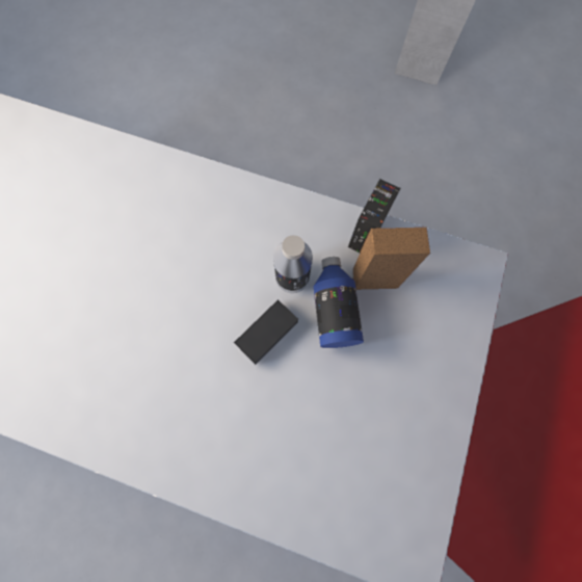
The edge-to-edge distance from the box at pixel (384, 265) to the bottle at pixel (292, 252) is 72 mm.
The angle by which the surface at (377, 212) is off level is 0 degrees.
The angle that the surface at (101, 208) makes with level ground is 0 degrees.
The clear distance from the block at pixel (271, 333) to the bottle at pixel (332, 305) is 28 mm.
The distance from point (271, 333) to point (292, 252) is 140 mm.
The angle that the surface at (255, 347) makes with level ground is 0 degrees.
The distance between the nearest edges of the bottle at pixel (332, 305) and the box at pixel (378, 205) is 38 mm.
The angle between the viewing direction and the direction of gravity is 17 degrees.
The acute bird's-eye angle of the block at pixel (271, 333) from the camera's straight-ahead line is 43 degrees.
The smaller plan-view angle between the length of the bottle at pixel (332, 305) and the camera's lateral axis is 85 degrees.
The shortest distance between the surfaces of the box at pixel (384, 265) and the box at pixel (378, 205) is 22 mm.
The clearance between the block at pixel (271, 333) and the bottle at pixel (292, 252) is 22 mm.
